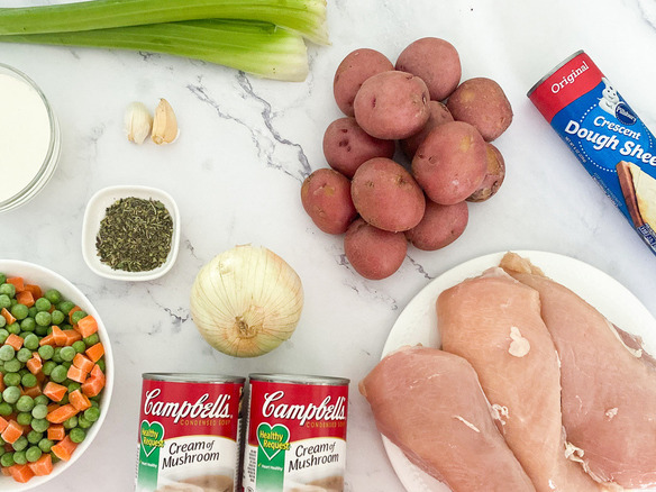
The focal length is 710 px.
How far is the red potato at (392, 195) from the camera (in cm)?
44.6
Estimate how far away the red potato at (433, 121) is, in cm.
47.0
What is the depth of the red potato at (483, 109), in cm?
47.6
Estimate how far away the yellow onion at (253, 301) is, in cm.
44.7
